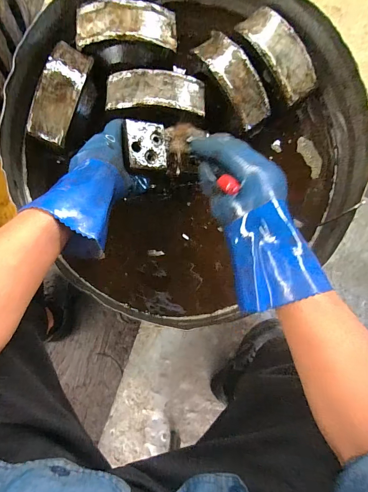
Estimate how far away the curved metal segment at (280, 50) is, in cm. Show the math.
Edges: (252, 13), (308, 94)
Physical size ~ 15.8 cm
Size in pixels = sqrt((308 - 252)**2 + (94 - 13)**2) = 98 px
Focal length ~ 290 px
Distance = focal length * physical size / size in pixels = 290 * 15.8 / 98 = 46.8 cm
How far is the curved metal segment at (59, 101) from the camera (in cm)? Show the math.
Edges: (74, 48), (41, 140)
Physical size ~ 15.0 cm
Size in pixels = sqrt((74 - 41)**2 + (140 - 48)**2) = 98 px
Distance = focal length * physical size / size in pixels = 290 * 15.0 / 98 = 44.4 cm
